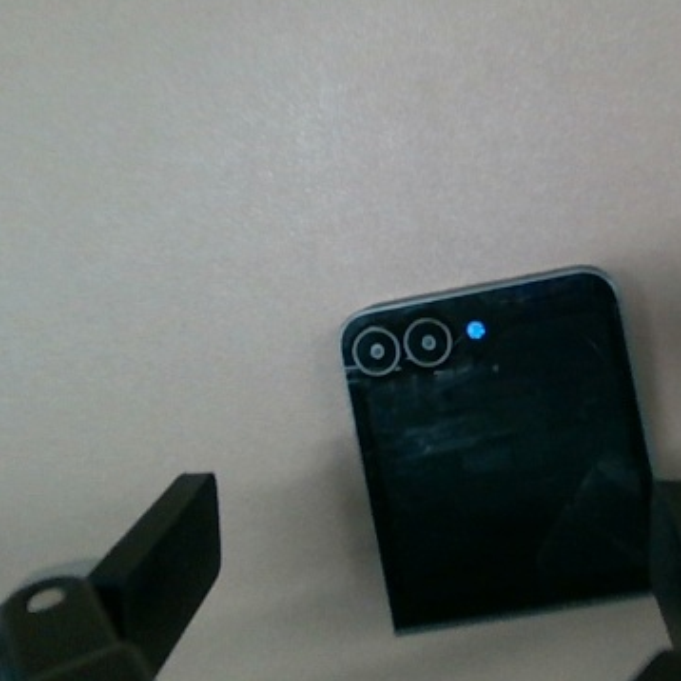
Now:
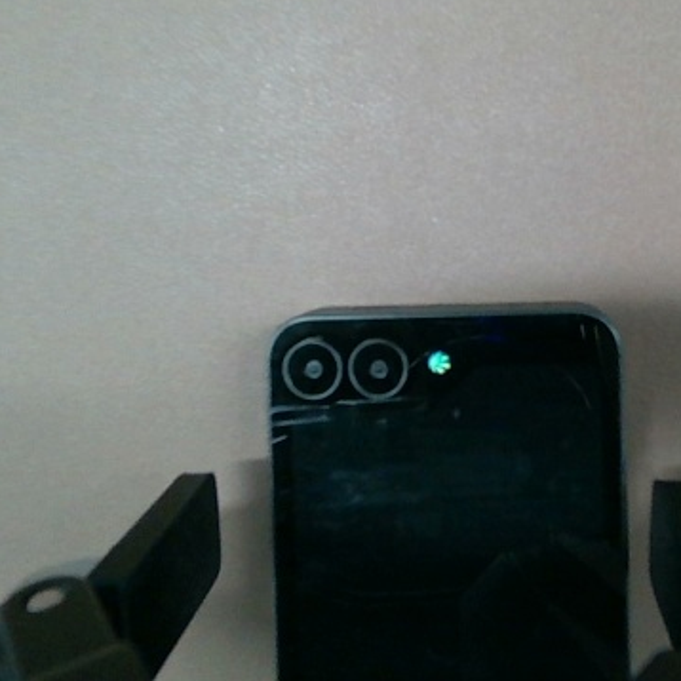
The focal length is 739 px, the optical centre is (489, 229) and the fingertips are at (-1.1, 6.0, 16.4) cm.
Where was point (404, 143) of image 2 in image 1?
[419, 160]
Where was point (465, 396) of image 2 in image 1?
[500, 353]
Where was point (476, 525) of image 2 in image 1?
[527, 456]
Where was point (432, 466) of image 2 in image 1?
[484, 414]
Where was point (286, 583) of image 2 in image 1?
[383, 525]
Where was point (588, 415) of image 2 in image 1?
[600, 357]
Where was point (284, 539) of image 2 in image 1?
[376, 489]
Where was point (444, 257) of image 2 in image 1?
[466, 247]
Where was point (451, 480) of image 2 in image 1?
[501, 423]
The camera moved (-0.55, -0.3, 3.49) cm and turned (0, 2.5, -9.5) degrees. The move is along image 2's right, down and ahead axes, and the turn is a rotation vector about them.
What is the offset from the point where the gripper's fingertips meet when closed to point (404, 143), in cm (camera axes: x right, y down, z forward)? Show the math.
In image 1: (419, 160)
Lens distortion: small
Corrected for the turn = (419, 160) rotated by (0, -2.5, 9.5) degrees = (399, 146)
Shift in x = 399 - 404 = -5 px, too small to triangulate
Depth by eye: about 16.3 cm
Right of the camera = (x - centre x) * depth / focal length = (404 - 489) * 16.3 / 739 = -1.9 cm
Down from the camera = (y - centre y) * depth / focal length = (143 - 229) * 16.3 / 739 = -1.9 cm
From the fingertips = (right, down, depth) - fingertips = (-1.9, -1.9, 16.3) - (-1.1, 6.0, 16.4) = (-0.8, -7.9, -0.1) cm
Would closing now pinch that exact spot? no
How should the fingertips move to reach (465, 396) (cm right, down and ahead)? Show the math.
In image 1: (500, 353)
Lens distortion: small
Corrected for the turn = (500, 353) rotated by (0, -2.5, 9.5) degrees = (447, 351)
Shift in y = 351 - 396 = -45 px
Pixels from centre = 351 - 229 = 122 px
Depth = (focal length * move down - pixels from centre * move ahead) / shift = (739 * (-0.3) - 122 * 3.49) / (-45) = (-221.7 - 425.78) / (-45) = -647.48 / (-45) = 14.4 cm
Right of the camera = (x - centre x) * depth / focal length = (465 - 489) * 14.4 / 739 = -0.5 cm
Down from the camera = (y - centre y) * depth / focal length = (396 - 229) * 14.4 / 739 = 3.3 cm
From the fingertips = (right, down, depth) - fingertips = (-0.5, 3.3, 14.4) - (-1.1, 6.0, 16.4) = (0.6, -2.7, -2.0) cm
Would closing now pinch that exact spot? no
